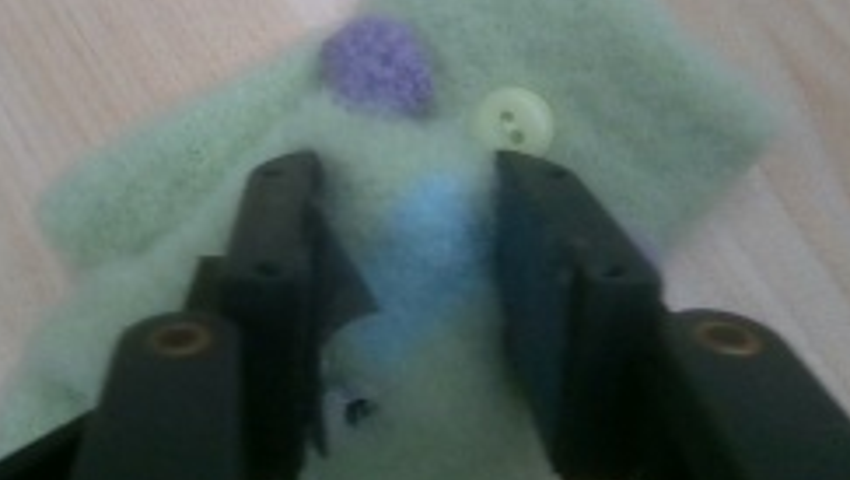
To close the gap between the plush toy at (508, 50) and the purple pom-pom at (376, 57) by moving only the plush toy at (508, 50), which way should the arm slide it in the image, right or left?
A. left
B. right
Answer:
A
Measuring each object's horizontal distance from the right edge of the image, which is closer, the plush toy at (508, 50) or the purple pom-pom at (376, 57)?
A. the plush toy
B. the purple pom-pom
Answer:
A
